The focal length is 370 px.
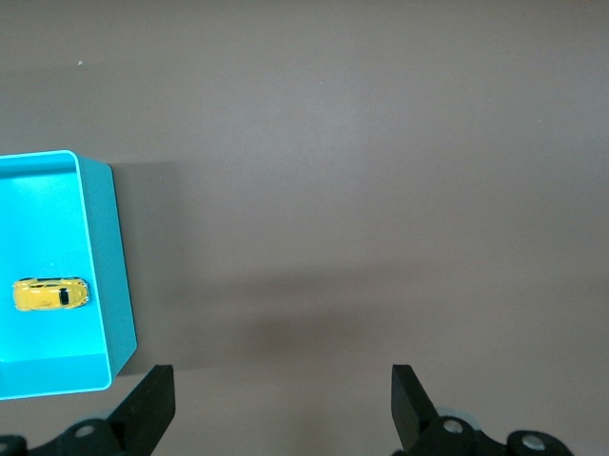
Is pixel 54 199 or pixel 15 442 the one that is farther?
pixel 54 199

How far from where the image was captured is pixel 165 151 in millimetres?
555

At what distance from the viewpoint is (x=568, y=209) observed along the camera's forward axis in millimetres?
581

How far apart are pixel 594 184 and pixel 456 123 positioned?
0.801 feet

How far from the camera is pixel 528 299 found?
1.963ft

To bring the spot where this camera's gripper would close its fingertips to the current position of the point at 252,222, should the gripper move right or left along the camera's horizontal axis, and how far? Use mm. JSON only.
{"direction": "left", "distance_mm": 74}

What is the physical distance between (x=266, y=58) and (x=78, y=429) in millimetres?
538

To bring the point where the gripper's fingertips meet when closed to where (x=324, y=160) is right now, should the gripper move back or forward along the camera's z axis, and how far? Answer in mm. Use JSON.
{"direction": "forward", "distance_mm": 398}

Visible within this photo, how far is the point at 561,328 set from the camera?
60.6 centimetres

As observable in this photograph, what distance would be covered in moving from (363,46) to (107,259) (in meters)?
0.481

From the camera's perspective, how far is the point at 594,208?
58.1 centimetres

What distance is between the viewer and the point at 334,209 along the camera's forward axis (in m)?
0.572

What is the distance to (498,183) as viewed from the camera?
1.879ft

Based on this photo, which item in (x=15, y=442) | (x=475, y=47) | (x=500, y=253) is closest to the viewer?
(x=15, y=442)

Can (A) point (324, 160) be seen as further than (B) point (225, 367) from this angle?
No

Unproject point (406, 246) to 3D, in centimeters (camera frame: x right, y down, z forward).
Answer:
(15.7, 2.3, 58.2)

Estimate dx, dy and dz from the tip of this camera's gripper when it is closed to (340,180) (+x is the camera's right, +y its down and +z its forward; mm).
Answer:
(60, -142, 402)

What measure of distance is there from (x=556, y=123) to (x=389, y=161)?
26.4cm

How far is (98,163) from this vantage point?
51.3cm

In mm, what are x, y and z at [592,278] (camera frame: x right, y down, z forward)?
(465, 76, 596)

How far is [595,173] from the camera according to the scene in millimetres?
574

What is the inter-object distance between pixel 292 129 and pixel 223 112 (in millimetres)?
107

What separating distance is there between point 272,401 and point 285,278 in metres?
0.211

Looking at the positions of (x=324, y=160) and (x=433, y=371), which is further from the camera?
(x=433, y=371)

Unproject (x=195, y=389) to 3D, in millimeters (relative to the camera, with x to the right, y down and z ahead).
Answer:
(-185, 261, 606)

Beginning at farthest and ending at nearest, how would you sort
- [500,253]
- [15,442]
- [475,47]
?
[500,253]
[475,47]
[15,442]

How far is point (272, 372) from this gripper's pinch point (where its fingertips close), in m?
0.474
